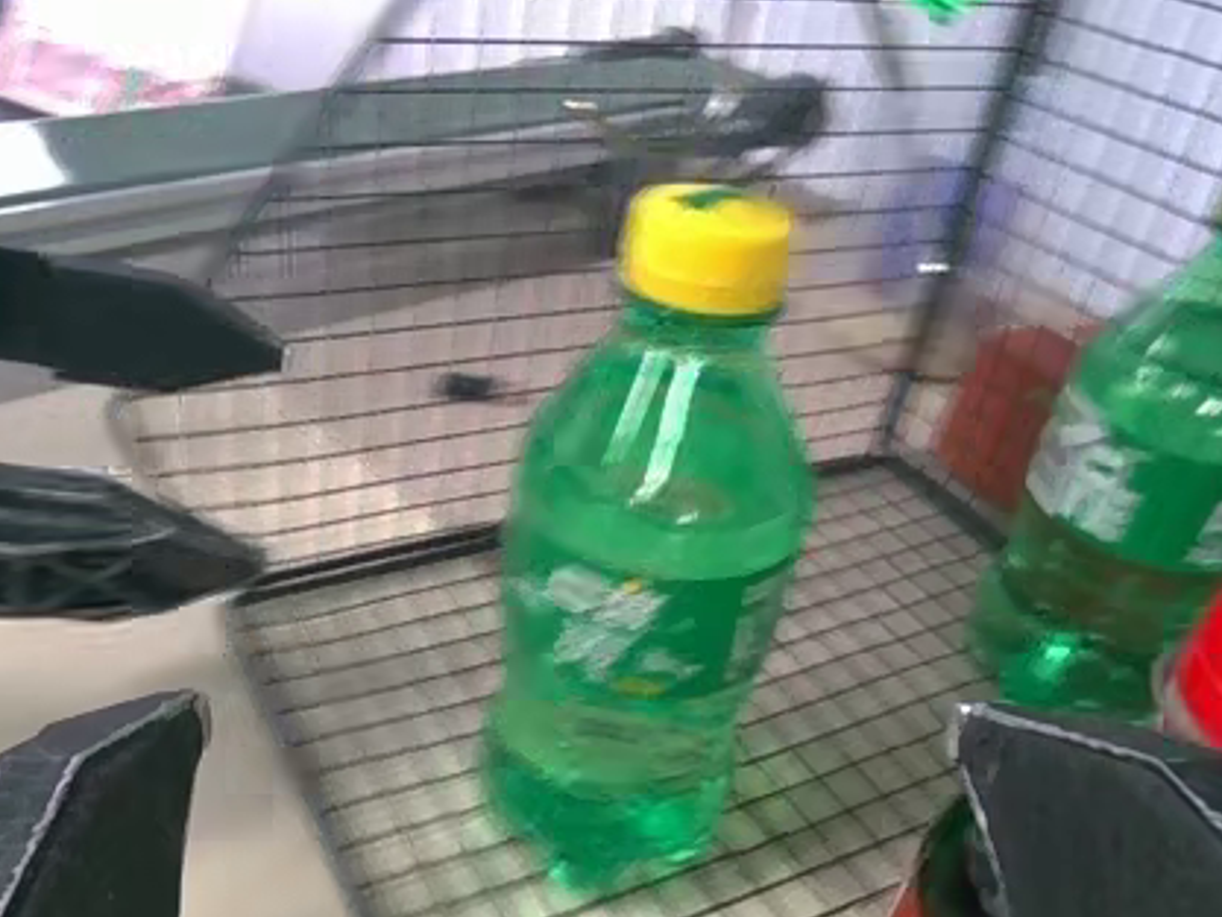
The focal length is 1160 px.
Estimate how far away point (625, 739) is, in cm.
25.1
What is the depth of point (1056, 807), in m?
0.089
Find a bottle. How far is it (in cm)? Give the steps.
Position in the image: (660, 517)
Edge pixels: (513, 495), (787, 580)
Span in pixels = √((787 − 513)² + (580 − 495)²) = 287 px
Real span ≈ 5.8 cm
Depth = focal length × real span ÷ span in pixels = 1160 × 5.8 ÷ 287 = 23.4 cm
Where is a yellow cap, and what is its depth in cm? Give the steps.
Position in the image: (704, 247)
Edge pixels: (621, 240), (787, 258)
Span in pixels = √((787 − 621)² + (258 − 240)²) = 167 px
Real span ≈ 3.0 cm
Depth = focal length × real span ÷ span in pixels = 1160 × 3.0 ÷ 167 = 20.8 cm
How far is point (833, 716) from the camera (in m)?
0.333
